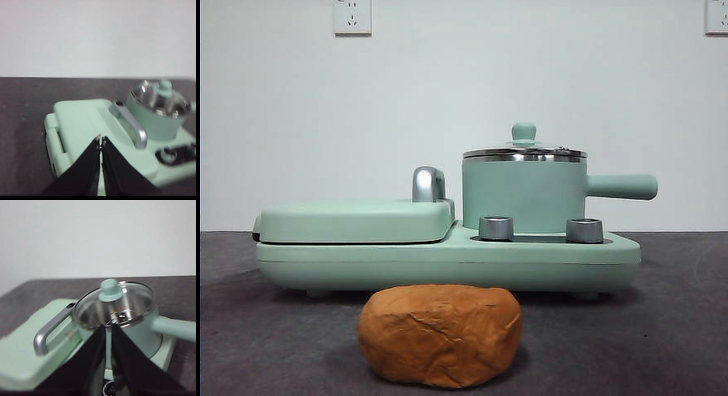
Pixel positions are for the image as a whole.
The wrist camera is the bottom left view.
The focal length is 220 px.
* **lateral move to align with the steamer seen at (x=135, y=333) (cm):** 4.5 to the right
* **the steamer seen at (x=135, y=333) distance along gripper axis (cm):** 19.3
